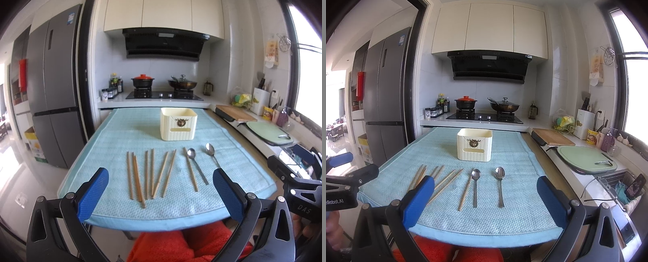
<question>Checking: how far is the cream ribbed plastic box at 178,126 from my camera right now?</question>
<answer>about 55.5cm</answer>
<question>Checking: how far is the light blue woven mat at 125,132 from my camera right now?</question>
<answer>about 64.8cm</answer>
<question>Checking: how far is the spot at 117,158 from my camera right now?</question>
<answer>about 46.2cm</answer>
<question>Checking: how far is the spot at 210,92 from my camera right now?</question>
<answer>about 144.4cm</answer>
<question>Checking: how far is the spot at 177,84 from my camera right now?</question>
<answer>about 116.4cm</answer>
<question>Checking: how far is the spot at 161,104 from my camera right now?</question>
<answer>about 104.1cm</answer>
<question>Less than 200cm between the lens and the spot at 235,67?</question>
<answer>yes</answer>
<question>What's the range from the camera to the spot at 228,101?</question>
<answer>about 113.9cm</answer>
